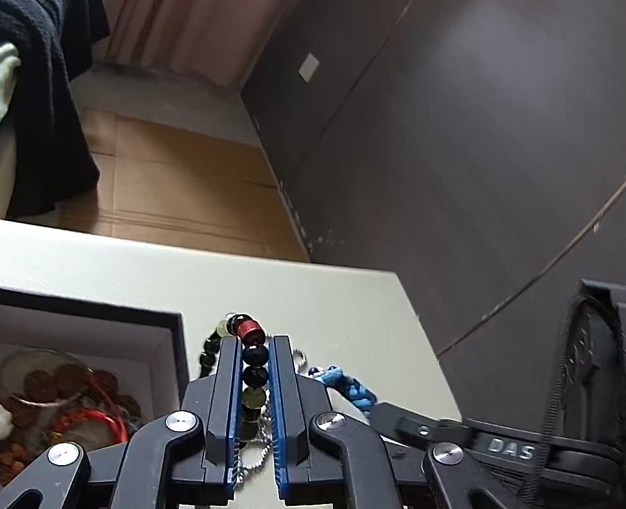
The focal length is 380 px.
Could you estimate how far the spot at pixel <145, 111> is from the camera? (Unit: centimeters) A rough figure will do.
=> 114
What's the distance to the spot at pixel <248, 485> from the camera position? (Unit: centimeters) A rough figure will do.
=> 19
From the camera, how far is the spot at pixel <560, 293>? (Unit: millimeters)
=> 546
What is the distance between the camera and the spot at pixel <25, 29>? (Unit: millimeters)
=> 345
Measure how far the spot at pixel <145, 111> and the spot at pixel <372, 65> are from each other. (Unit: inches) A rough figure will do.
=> 30
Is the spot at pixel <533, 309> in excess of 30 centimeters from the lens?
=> yes
